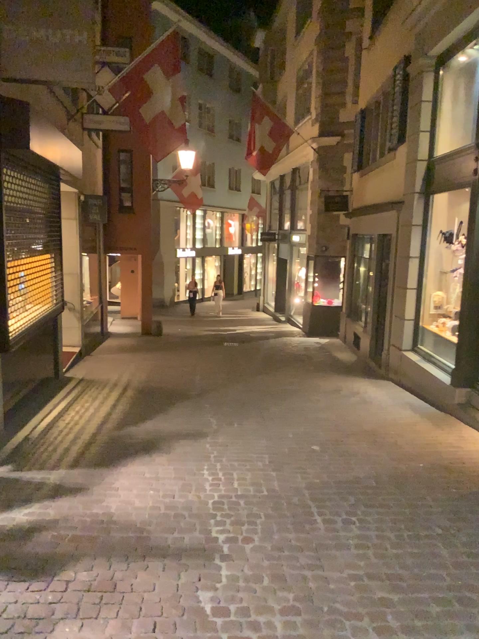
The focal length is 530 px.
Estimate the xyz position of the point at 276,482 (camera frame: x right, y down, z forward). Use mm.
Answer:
(295, 1302, 4086)

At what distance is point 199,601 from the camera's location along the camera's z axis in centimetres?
256

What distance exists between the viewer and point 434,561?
2990mm

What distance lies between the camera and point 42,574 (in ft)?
8.96

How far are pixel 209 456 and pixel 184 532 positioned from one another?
1344 millimetres

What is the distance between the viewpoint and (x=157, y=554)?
9.72ft

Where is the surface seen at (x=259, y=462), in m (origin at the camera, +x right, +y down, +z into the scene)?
(0.18, 1.26, 4.50)

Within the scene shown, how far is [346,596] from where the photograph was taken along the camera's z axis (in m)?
2.64

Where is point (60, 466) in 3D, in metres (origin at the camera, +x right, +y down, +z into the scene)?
(-1.42, 1.23, 4.22)

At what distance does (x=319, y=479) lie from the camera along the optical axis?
4.16 meters

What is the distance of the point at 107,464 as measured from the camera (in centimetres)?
431

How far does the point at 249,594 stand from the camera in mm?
2641

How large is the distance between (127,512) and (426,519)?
6.46 ft

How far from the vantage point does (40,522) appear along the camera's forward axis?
329 centimetres
